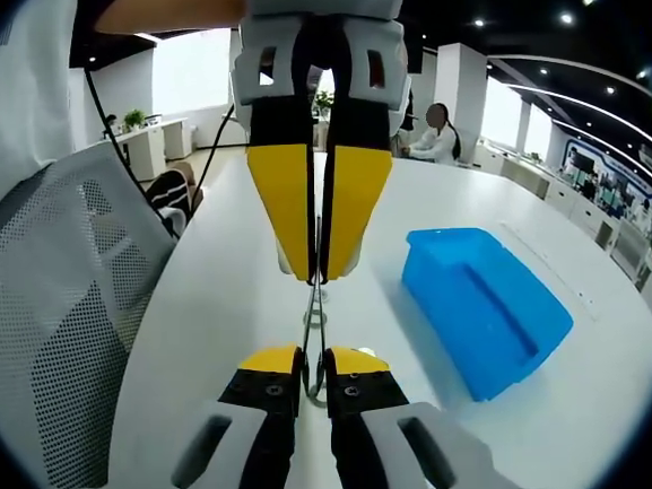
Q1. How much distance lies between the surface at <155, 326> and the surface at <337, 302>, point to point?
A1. 6.5 in

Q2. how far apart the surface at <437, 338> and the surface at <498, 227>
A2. 13.5 in

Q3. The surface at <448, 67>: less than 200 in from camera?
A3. yes

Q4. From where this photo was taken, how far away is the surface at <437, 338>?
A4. 7.1 in

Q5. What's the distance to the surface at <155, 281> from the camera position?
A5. 8.8 in

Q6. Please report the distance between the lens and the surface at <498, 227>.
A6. 15.2 in

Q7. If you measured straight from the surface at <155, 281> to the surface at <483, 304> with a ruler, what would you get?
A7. 14.4 in

